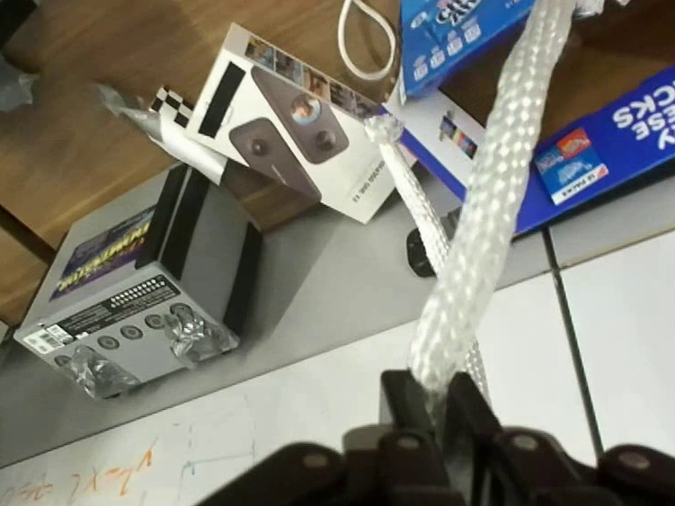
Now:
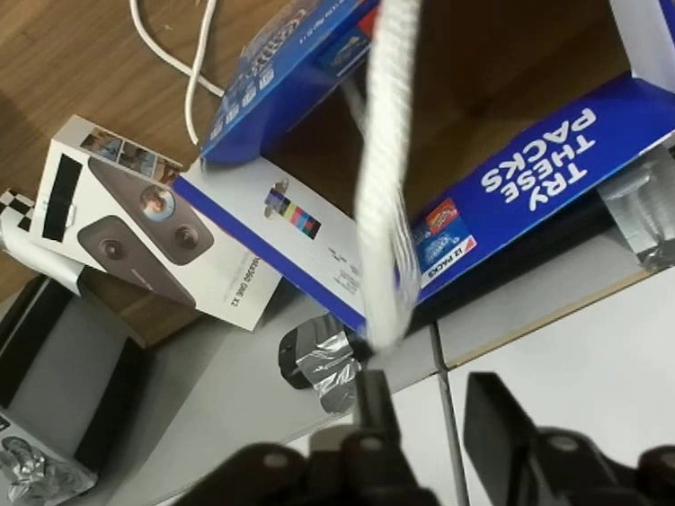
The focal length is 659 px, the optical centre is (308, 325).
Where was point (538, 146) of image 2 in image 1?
[668, 91]
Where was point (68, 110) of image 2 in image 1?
[227, 18]
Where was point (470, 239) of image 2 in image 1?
[602, 167]
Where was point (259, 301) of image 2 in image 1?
[377, 199]
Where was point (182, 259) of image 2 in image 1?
[317, 159]
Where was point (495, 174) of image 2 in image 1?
[626, 112]
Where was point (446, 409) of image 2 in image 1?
[560, 303]
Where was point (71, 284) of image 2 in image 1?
[214, 174]
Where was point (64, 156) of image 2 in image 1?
[231, 64]
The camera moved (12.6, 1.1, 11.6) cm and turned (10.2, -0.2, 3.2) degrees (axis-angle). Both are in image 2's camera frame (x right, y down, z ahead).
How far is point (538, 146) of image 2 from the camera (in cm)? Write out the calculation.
Same point in image 1: (668, 91)
Lens distortion: small
Without the rotation = (668, 91) rotated by (-10.2, 0.2, -3.2) degrees = (644, 198)
Parallax in x = 644 - 538 = 106 px
Pixels from centre = 644 - 308 = 336 px
Depth = (focal length × move right - pixels from centre × move ahead) / parallax = (659 × 12.6 - 336 × 11.6) / 106 = (8303.4 - 3897.6) / 106 = 4405.8 / 106 = 41.6 cm
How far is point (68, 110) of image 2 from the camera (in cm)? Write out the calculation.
Same point in image 1: (227, 18)
Lens distortion: small
Without the rotation = (227, 18) rotated by (-10.2, 0.2, -3.2) degrees = (221, 156)
Parallax in x = 221 - 68 = 153 px
Pixels from centre = 221 - 308 = -87 px
Depth = (focal length × move right - pixels from centre × move ahead) / parallax = (659 × 12.6 - (-87) × 11.6) / 153 = (8303.4 - (-1009.2)) / 153 = 9312.6 / 153 = 60.9 cm
